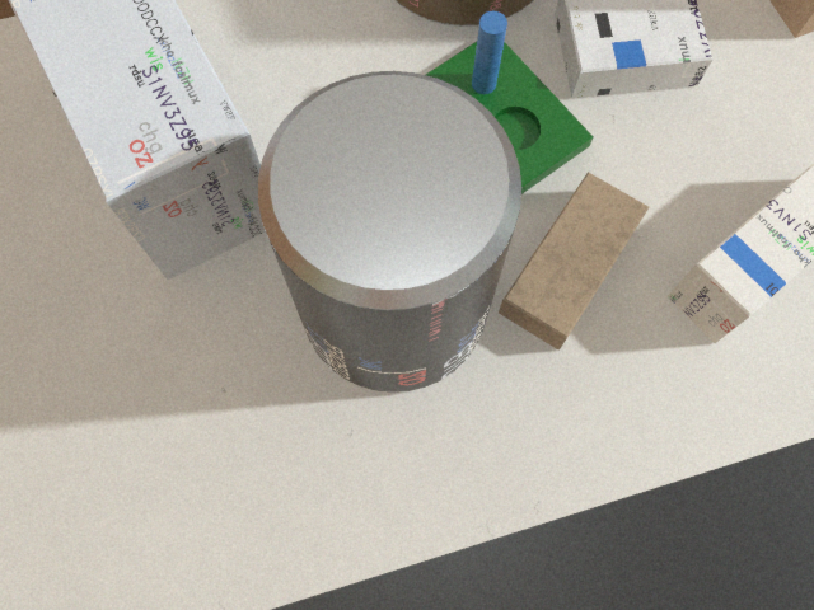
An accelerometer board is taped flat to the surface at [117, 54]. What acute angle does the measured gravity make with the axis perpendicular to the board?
0 degrees

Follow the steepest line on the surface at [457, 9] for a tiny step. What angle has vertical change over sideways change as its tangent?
90 degrees

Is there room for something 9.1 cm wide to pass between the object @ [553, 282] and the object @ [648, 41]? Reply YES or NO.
NO

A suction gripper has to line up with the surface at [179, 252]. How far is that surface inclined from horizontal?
90 degrees

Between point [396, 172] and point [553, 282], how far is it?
11.0 cm

